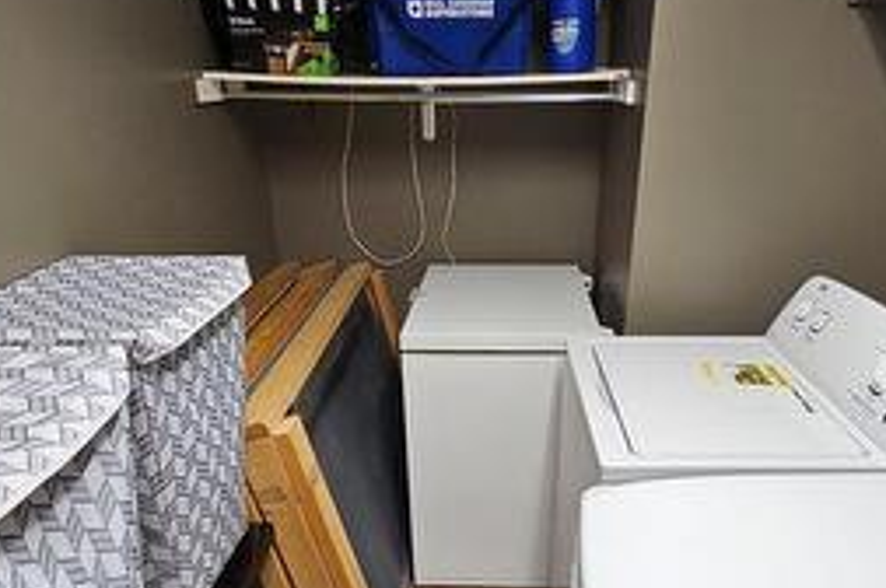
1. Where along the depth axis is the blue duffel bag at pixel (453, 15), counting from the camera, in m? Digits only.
1.884
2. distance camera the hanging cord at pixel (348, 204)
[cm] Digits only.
236.2
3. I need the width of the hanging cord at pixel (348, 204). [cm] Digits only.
22.2
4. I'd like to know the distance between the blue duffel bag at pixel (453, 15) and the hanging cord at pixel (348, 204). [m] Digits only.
0.625
